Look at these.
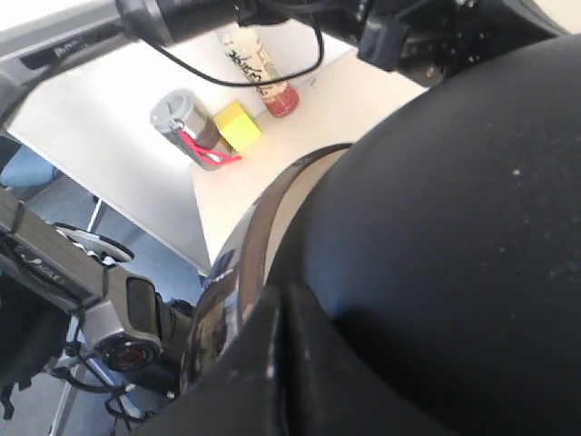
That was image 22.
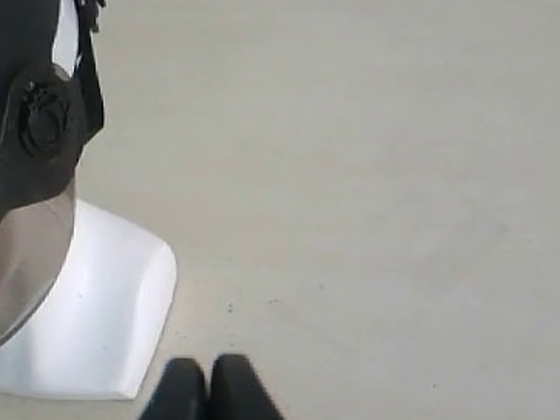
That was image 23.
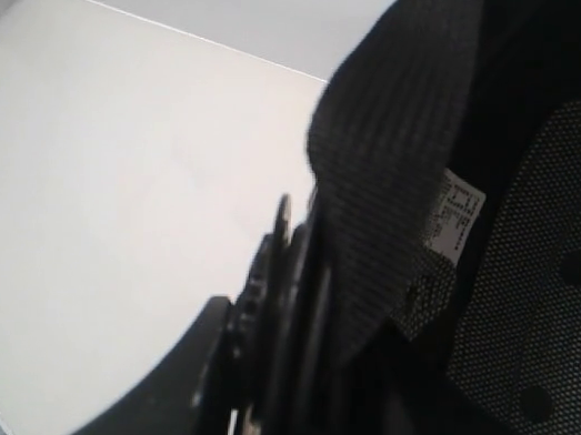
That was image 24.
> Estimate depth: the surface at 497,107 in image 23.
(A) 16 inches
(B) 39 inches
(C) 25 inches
(C) 25 inches
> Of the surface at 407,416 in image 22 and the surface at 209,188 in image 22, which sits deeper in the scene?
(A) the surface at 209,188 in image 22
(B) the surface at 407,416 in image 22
(A) the surface at 209,188 in image 22
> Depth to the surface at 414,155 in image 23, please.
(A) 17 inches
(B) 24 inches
(B) 24 inches
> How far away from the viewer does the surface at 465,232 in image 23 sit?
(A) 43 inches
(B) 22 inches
(B) 22 inches
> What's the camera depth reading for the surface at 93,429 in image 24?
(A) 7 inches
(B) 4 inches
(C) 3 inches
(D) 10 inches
(C) 3 inches
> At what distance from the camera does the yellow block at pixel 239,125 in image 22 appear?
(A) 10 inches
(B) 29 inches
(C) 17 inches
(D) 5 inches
(B) 29 inches
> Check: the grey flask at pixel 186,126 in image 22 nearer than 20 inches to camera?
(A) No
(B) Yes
(A) No
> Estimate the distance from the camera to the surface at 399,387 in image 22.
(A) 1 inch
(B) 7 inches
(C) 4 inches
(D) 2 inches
(C) 4 inches
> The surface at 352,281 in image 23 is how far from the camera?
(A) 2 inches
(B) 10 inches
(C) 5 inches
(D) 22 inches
(D) 22 inches
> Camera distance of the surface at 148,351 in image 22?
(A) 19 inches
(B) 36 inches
(A) 19 inches
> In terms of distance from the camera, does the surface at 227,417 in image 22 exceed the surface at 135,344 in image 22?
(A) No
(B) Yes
(A) No
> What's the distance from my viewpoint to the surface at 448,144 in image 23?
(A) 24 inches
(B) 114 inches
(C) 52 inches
(A) 24 inches
